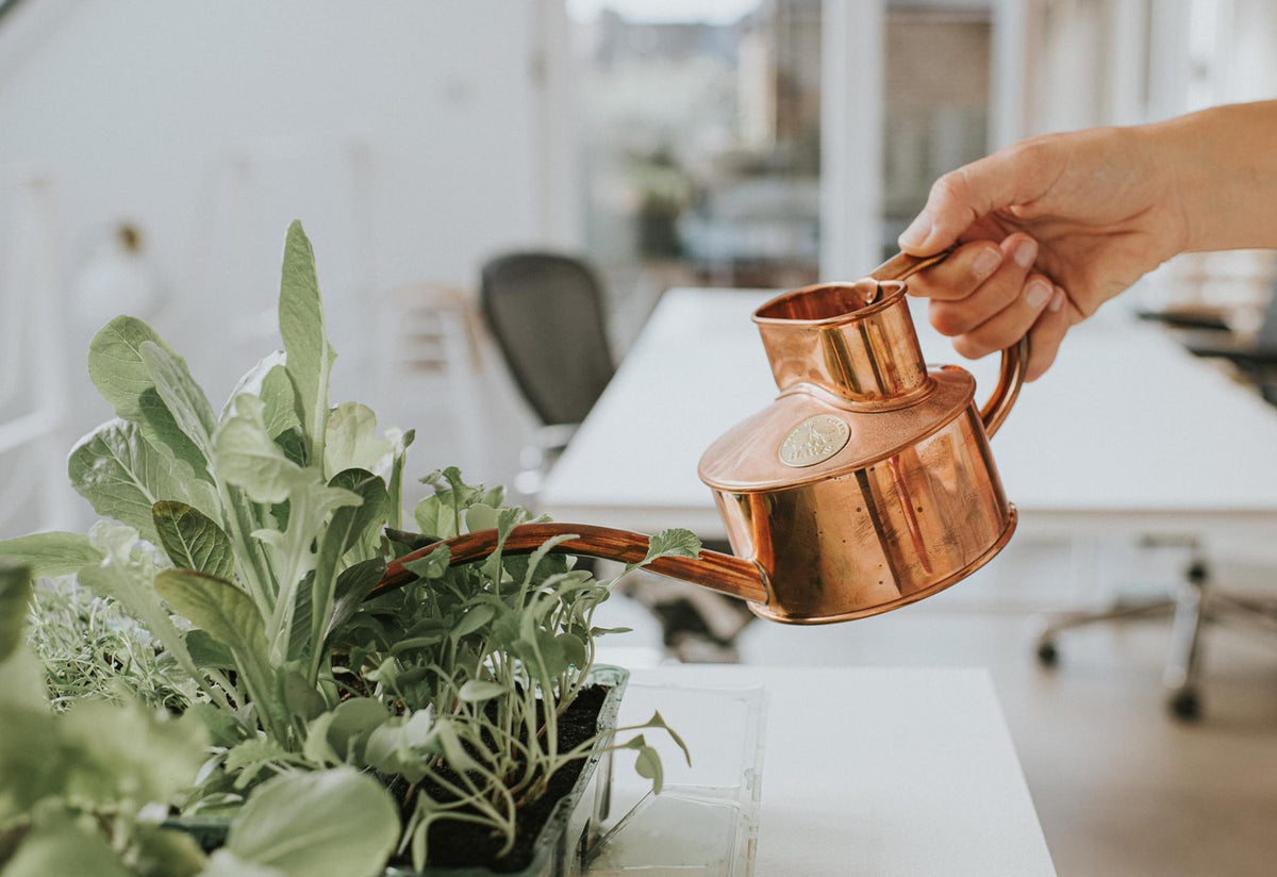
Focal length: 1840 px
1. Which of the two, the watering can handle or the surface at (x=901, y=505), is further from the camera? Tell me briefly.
Farther: the watering can handle
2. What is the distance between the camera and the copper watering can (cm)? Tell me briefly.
70.7 centimeters or so.
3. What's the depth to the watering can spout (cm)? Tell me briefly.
Looks like 71.7 centimeters.
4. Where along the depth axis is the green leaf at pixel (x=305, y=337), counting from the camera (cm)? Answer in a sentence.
It's about 68.1 centimeters away.
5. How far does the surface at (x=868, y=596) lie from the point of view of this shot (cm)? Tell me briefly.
Maybe 72.6 centimeters.
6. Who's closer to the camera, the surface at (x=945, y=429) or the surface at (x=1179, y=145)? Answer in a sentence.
The surface at (x=945, y=429) is closest.
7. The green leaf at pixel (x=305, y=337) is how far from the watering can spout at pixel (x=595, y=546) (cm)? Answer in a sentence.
That's roughly 13.8 centimeters.
